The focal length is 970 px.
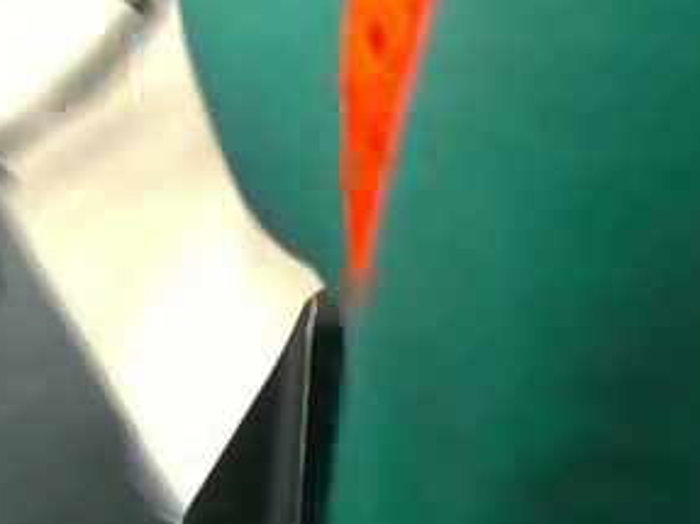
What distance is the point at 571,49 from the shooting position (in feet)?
0.176

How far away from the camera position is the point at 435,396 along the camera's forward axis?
0.197ft

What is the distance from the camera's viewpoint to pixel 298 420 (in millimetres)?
73

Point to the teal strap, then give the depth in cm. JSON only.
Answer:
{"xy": [623, 254], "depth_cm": 5.3}

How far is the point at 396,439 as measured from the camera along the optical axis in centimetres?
6.3

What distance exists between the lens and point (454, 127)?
0.191 feet

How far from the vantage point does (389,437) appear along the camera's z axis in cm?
6.3

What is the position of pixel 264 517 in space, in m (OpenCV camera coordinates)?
(-0.006, 0.017, 0.066)

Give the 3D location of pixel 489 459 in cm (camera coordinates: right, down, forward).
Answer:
(0.8, 1.2, 5.7)

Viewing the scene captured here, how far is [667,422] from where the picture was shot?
0.174ft

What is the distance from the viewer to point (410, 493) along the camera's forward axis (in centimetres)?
6.1
